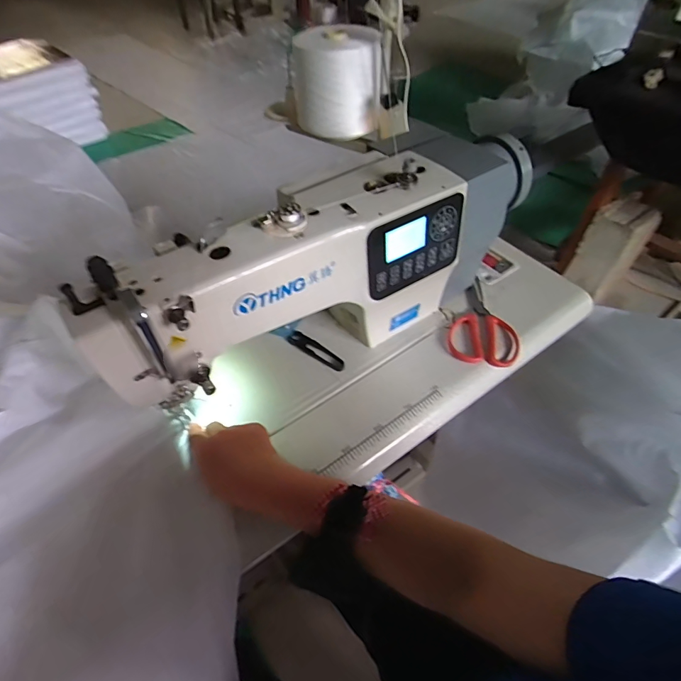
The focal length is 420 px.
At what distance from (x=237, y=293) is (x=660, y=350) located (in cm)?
79.6

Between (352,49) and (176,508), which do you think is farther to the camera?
(352,49)

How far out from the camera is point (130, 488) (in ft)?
1.573

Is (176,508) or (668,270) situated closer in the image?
(176,508)

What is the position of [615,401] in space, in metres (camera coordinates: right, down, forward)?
(0.526, 0.116, 0.803)

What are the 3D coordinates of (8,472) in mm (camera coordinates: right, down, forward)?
(-353, 140, 446)

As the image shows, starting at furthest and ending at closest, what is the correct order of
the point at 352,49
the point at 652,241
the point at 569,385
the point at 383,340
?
the point at 652,241, the point at 569,385, the point at 352,49, the point at 383,340

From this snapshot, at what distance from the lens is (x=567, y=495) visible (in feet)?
2.585

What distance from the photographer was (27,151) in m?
1.279

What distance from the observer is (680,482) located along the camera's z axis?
67.6cm

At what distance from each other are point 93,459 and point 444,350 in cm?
47.6

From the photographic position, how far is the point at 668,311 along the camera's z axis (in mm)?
1553

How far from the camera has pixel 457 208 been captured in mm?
533

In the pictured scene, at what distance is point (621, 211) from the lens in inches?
50.21

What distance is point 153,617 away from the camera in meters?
0.426

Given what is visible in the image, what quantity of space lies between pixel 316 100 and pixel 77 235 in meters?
0.791

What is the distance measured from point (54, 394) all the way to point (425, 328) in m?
0.505

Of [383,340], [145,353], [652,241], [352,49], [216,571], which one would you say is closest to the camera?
[145,353]

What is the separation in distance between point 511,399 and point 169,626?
0.662m

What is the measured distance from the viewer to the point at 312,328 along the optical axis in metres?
0.654

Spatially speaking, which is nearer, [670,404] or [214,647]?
[214,647]

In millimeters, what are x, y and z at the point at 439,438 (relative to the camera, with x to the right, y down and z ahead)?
(231, 229, 980)

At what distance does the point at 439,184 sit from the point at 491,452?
1.961 feet
